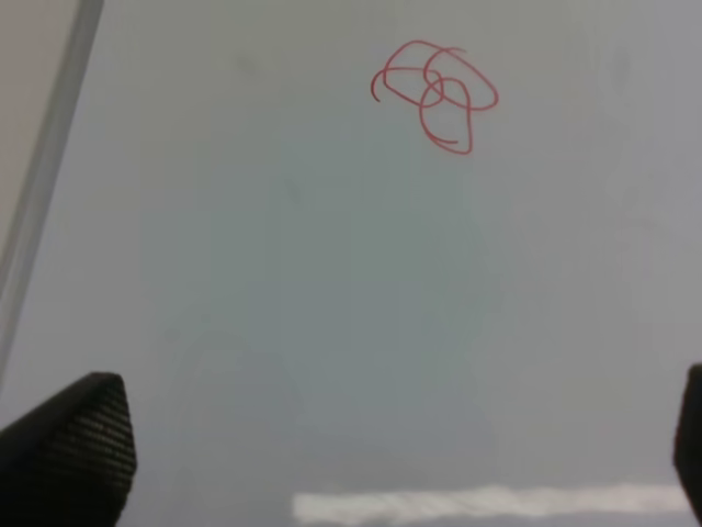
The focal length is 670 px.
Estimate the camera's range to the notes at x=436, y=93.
Approx. 48.5 cm.
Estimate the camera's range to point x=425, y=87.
Approx. 48.8 cm.
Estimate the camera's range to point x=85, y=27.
Approx. 50.3 cm.
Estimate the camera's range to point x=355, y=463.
Approx. 36.4 cm.
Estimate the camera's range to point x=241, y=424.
Approx. 37.2 cm.
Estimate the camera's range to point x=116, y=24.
Approx. 50.6 cm.
